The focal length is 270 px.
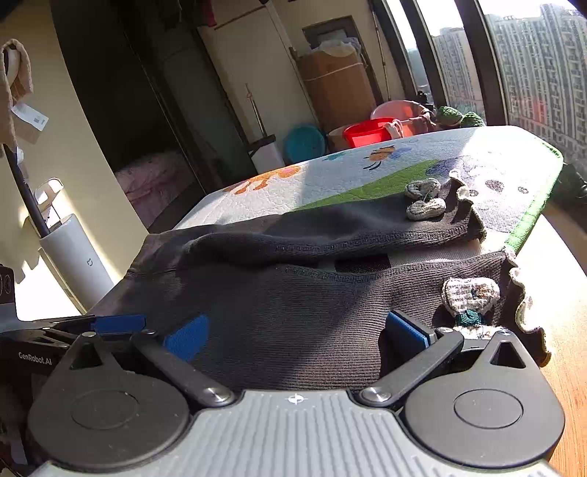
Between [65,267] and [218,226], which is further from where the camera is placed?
[65,267]

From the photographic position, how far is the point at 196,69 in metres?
1.779

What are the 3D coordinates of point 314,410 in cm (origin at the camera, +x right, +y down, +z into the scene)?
(0.4, 3.4, 5.2)

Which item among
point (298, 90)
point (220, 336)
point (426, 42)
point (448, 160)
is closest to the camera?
point (220, 336)

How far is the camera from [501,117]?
2.566 feet

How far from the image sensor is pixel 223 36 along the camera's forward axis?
68.29 inches

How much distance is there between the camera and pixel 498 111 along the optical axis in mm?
776

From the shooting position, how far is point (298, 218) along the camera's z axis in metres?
0.281

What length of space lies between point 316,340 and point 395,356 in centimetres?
4.7

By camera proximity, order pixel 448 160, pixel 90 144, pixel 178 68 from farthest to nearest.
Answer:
pixel 178 68 > pixel 90 144 > pixel 448 160

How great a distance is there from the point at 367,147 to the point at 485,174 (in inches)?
8.74

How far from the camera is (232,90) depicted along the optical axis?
2023 mm

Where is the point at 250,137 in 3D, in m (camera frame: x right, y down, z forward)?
(-0.409, -0.992, 2.234)

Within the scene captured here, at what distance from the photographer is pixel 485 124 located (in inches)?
36.09

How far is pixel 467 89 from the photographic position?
1.015 metres

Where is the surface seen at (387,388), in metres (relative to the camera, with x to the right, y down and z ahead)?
(0.023, 0.034, 0.060)

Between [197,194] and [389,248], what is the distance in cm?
242.2

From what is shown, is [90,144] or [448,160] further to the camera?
[90,144]

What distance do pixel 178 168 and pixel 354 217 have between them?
2159 millimetres

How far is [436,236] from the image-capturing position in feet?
0.580

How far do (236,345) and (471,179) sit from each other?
0.259m

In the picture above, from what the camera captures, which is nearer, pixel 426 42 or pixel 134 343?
pixel 134 343

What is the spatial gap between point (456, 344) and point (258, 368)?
0.109 metres
